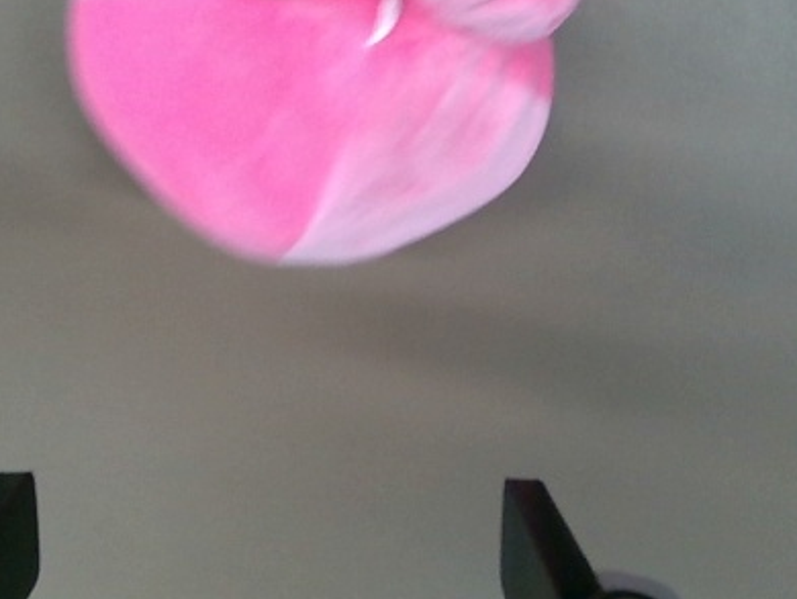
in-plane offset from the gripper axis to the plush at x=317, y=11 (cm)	0.8 right, then 10.7 up
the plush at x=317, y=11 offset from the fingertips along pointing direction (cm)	6.8
